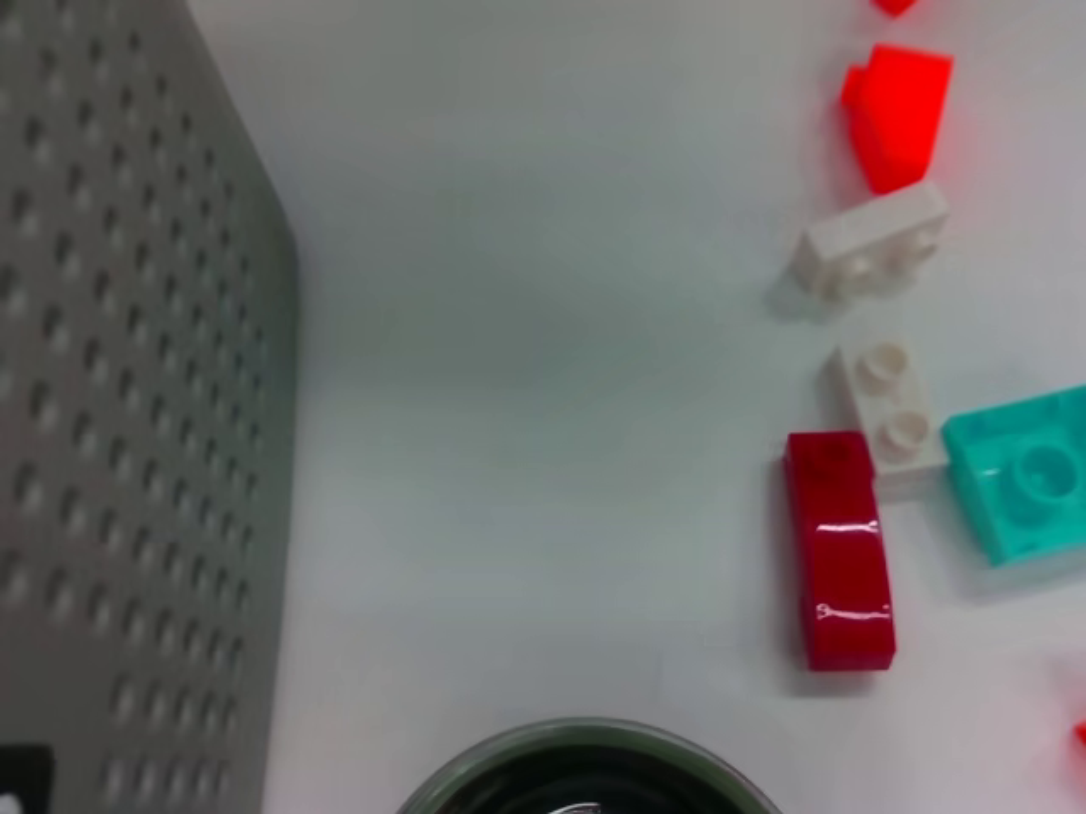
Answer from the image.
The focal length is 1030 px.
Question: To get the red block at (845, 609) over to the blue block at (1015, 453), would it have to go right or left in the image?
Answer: Right

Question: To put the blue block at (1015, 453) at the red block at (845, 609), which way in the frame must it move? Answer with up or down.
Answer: Down

